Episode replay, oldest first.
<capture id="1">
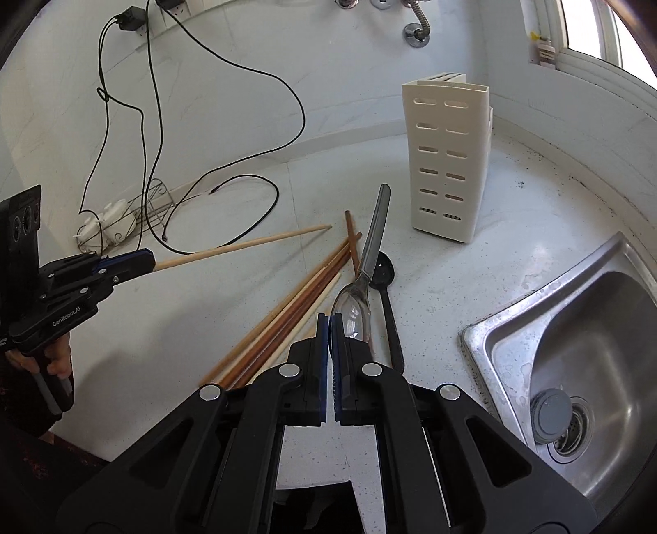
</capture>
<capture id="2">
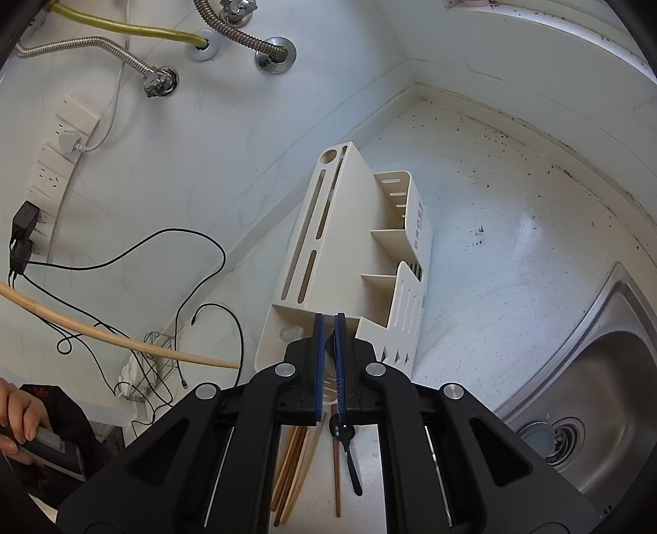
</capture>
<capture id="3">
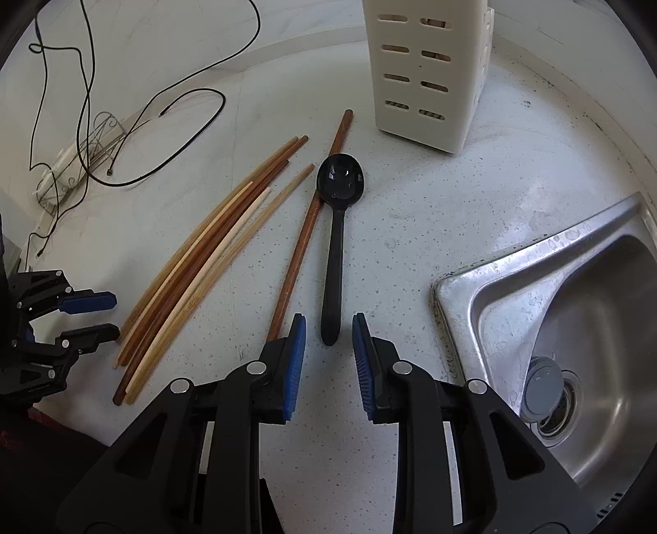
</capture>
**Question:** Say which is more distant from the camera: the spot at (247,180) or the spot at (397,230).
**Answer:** the spot at (247,180)

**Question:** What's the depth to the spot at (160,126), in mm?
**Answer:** 328 mm

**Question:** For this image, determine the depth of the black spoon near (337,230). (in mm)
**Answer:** 157 mm

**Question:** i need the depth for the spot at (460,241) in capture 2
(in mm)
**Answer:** 295 mm

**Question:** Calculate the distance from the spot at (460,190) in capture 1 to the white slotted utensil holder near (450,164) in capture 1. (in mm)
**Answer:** 28 mm

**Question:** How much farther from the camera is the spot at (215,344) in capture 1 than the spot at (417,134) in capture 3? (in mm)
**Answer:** 61 mm

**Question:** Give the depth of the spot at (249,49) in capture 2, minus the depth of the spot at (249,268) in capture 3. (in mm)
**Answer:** 104 mm

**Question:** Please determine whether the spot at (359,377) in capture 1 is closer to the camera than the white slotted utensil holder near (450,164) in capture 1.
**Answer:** yes

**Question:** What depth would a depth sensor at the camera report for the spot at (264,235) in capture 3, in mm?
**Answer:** 172 mm

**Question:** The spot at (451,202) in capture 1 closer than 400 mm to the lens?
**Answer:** yes

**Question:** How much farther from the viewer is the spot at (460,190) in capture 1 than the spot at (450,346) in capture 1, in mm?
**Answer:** 30 mm

